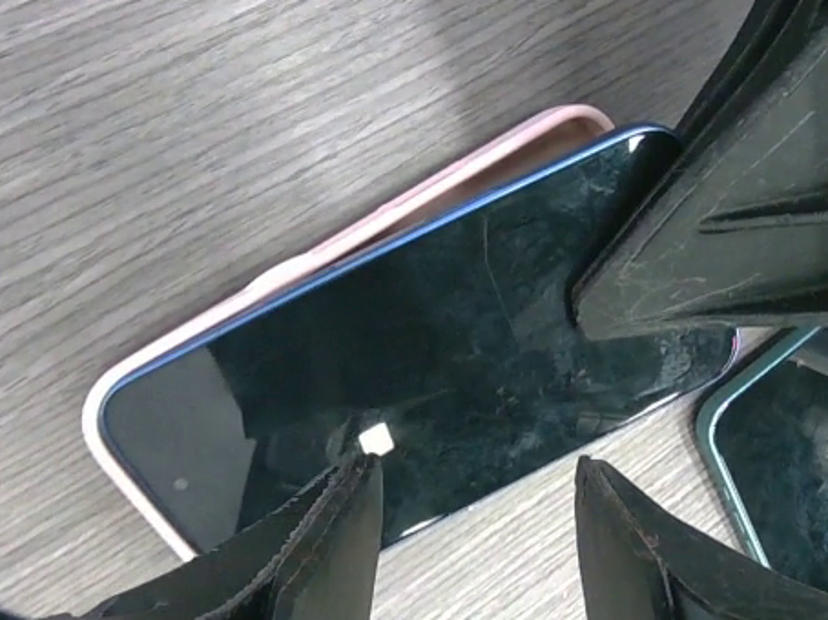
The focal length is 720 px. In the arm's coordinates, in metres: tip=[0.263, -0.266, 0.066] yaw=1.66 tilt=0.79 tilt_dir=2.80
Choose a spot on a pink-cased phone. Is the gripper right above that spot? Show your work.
Pink-cased phone: at (557, 132)
Going straight down, the gripper lands at: (420, 431)
Gap right in the picture ≈ 0.042 m
Gap up in the picture ≈ 0.078 m
Picture right, in the arm's axes = (cos(yaw), sin(yaw)) = (cos(1.66), sin(1.66)) = (-0.089, 0.996)
Picture up, in the arm's axes = (-sin(yaw), cos(yaw)) = (-0.996, -0.089)
Move = gap right * picture right + gap up * picture up = 0.042 * (-0.089, 0.996) + 0.078 * (-0.996, -0.089) = (-0.081, 0.035) m
New position = tip + move = (0.263, -0.266) + (-0.081, 0.035) = (0.182, -0.231) m
Length of the move = sqrt((-0.081)^2 + 0.035^2) = 0.088 m
Lined up (within 0.02 m)? 0.088 >= 0.02, so no
